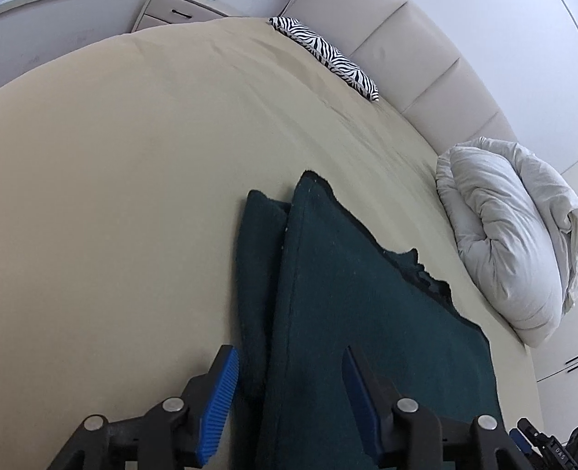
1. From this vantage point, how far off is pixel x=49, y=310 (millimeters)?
Close to 91 mm.
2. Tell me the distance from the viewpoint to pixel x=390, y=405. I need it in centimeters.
Close to 7.2 cm.
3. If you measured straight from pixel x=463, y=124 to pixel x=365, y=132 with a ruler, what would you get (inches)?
Approximately 45.7 in.
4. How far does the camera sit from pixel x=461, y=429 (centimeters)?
5.9 cm from the camera.
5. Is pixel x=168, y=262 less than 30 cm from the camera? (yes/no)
Yes.
